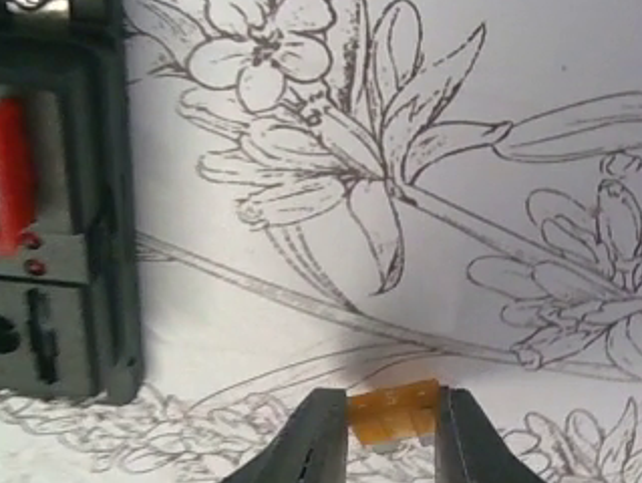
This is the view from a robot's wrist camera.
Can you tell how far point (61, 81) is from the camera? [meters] 0.111 meters.
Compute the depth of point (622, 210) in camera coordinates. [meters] 0.134 meters.
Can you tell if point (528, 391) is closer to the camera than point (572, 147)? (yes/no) No.
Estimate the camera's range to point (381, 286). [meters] 0.145 meters.
